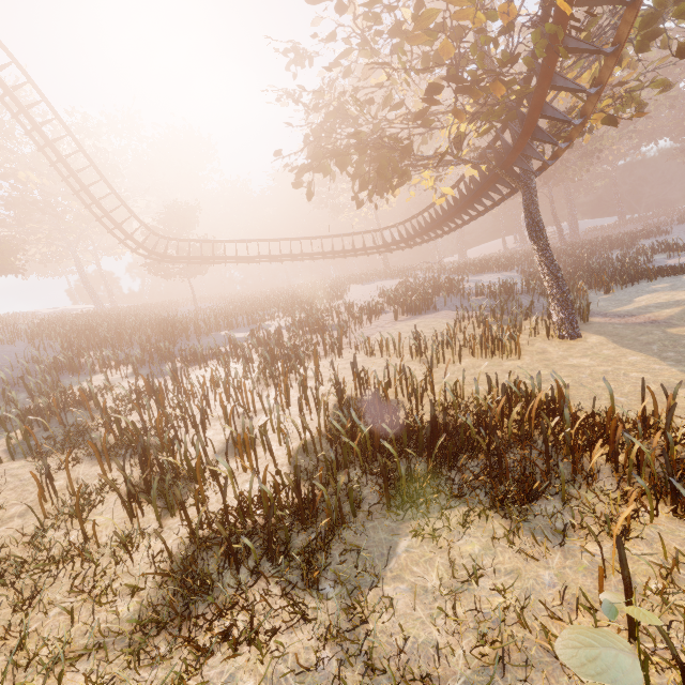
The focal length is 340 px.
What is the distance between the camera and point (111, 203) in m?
40.0

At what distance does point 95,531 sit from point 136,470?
224 centimetres

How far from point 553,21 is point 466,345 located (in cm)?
975

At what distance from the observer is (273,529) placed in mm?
5641

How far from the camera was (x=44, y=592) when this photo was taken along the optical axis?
17.3 feet

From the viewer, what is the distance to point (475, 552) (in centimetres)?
518

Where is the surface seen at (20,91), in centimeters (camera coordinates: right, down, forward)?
(-3689, -2879, 3928)

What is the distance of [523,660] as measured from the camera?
3816 mm

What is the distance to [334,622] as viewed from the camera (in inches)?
167

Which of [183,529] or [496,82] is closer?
[183,529]

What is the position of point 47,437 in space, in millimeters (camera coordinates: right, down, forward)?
(-8899, 2859, 10336)

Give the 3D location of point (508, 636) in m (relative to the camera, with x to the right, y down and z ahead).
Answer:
(1.98, 3.49, 4.07)

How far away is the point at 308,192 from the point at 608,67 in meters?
8.95

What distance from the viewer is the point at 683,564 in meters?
4.43

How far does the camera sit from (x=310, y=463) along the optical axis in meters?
7.58

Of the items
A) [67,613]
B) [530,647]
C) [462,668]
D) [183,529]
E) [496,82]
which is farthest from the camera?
[496,82]

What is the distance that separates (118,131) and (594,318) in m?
73.7

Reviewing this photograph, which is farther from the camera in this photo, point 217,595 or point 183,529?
point 183,529

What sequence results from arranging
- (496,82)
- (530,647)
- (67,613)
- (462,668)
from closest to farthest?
1. (462,668)
2. (530,647)
3. (67,613)
4. (496,82)

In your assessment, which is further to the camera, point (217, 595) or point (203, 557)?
point (203, 557)

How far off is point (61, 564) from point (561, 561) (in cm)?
791

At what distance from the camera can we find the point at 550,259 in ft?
42.8

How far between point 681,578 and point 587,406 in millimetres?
4642
